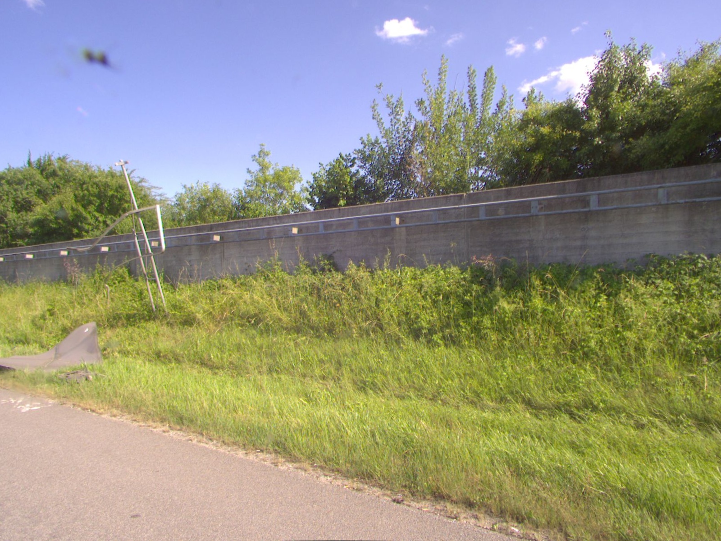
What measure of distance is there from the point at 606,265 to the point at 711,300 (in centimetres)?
145

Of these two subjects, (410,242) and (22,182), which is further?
(22,182)

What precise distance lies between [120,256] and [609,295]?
13019mm

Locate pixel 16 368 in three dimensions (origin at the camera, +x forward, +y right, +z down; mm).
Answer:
(6881, -5605, 1525)

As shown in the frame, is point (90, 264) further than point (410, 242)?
Yes

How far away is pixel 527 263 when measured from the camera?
706 cm

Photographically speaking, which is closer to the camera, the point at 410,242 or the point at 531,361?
the point at 531,361

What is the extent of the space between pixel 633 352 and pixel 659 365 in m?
0.28

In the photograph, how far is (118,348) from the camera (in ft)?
30.1

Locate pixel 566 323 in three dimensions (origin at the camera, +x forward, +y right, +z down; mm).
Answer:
(6195, 2802, 698)

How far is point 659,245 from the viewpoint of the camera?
6807 millimetres

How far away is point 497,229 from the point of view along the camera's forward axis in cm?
791

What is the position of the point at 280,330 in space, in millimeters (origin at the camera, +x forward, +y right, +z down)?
(8316, -1521, 1092)

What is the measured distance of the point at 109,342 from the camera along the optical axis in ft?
31.7

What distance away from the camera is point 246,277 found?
1074 cm

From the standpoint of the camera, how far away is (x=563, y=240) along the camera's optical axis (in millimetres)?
7416

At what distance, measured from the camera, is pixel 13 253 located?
16.3m

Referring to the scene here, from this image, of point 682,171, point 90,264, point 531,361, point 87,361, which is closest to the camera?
point 531,361

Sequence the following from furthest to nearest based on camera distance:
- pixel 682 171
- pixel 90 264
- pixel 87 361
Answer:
pixel 90 264
pixel 87 361
pixel 682 171

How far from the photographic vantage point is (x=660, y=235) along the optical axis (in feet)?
22.3

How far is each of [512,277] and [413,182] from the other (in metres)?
4.17

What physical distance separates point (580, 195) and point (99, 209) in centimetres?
1702

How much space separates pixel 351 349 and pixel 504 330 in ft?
7.72
